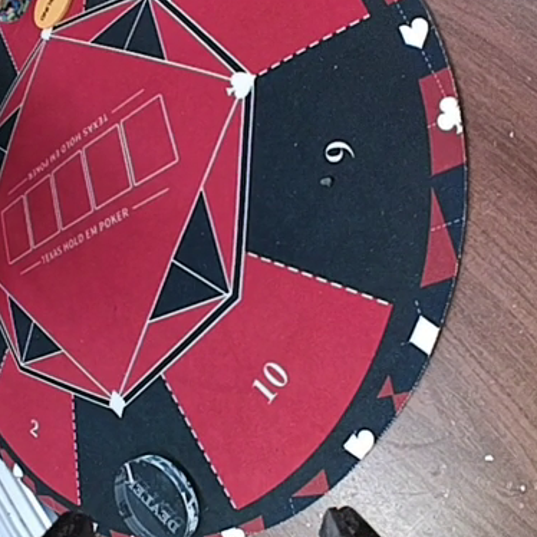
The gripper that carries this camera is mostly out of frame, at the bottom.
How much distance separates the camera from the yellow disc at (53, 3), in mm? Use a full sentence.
From the viewpoint of this photo, the yellow disc at (53, 3) is 340 mm away.

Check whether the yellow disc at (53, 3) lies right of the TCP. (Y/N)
N.

